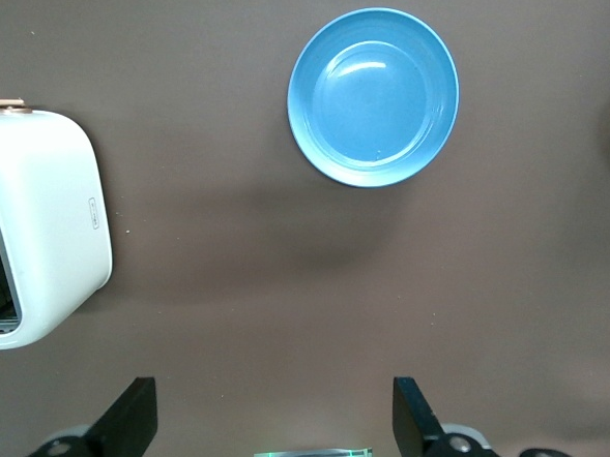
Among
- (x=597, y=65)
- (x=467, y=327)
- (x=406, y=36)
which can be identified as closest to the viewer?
(x=406, y=36)

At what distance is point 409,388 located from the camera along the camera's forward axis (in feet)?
0.449

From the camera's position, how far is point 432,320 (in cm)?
58.3

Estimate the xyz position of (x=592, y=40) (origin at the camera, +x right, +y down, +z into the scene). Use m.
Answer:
(0.340, -0.222, 0.476)

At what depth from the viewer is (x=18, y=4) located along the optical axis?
44.1 cm

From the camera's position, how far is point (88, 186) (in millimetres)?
461

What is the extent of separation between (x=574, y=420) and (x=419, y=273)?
0.388 meters

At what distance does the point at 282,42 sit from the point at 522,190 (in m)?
0.360

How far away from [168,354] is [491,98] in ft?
1.830

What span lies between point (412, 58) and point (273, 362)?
0.451 metres

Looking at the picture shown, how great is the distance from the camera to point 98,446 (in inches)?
4.36

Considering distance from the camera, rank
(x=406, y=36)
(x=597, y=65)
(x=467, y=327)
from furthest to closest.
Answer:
(x=467, y=327) > (x=597, y=65) > (x=406, y=36)

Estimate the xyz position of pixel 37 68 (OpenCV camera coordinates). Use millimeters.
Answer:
(-310, -185, 461)

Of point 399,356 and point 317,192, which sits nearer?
point 317,192

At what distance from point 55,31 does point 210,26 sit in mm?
175

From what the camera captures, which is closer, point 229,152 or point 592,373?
point 229,152

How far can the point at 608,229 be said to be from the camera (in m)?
0.550

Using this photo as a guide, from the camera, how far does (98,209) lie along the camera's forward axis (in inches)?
19.04

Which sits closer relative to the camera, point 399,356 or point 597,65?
point 597,65

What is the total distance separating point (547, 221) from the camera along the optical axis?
54.3 centimetres

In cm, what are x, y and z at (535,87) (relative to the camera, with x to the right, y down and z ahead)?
(28.2, -17.2, 48.9)

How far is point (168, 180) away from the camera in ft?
1.661

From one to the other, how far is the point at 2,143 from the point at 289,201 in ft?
0.992
